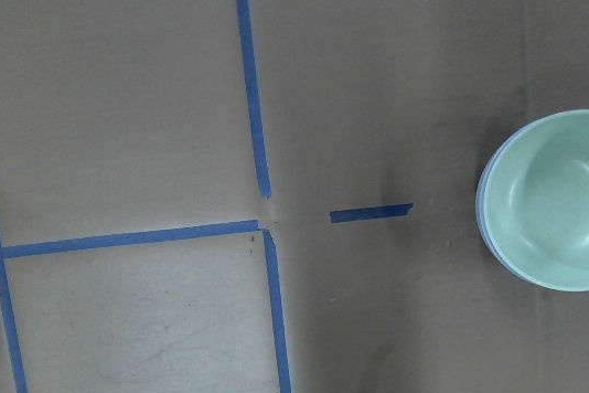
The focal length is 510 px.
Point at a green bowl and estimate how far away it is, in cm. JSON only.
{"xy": [578, 199], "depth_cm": 44.1}
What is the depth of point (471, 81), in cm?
44.0
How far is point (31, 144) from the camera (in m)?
0.439
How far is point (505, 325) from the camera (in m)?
0.470
